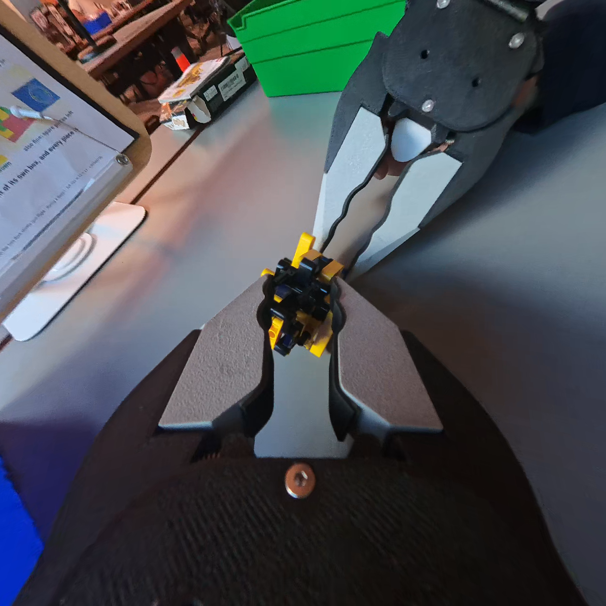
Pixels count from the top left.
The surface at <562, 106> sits 21 cm from the camera.
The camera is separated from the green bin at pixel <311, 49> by 33 cm.
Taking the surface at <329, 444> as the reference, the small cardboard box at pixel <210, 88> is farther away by 30 cm.
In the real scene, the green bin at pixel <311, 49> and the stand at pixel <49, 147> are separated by 33 cm, point to point.
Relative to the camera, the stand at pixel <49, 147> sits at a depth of 26 cm.
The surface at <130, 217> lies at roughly 37 cm from the camera.
